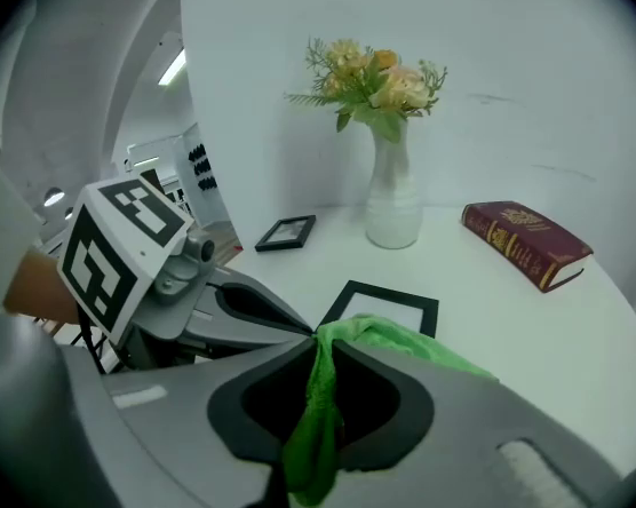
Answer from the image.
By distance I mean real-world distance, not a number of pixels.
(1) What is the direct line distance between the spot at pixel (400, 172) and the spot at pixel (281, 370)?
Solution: approx. 26.4 cm
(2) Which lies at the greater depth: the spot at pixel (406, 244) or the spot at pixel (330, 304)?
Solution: the spot at pixel (406, 244)
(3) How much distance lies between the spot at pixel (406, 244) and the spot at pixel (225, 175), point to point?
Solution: approx. 74.5 cm
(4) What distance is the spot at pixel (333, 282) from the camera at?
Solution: approx. 24.7 cm
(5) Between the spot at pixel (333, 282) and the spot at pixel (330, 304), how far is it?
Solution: approx. 4.4 cm
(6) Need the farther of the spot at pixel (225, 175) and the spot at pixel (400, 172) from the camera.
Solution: the spot at pixel (225, 175)
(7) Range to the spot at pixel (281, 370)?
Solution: approx. 7.0 cm
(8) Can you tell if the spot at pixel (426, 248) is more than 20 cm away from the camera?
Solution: yes
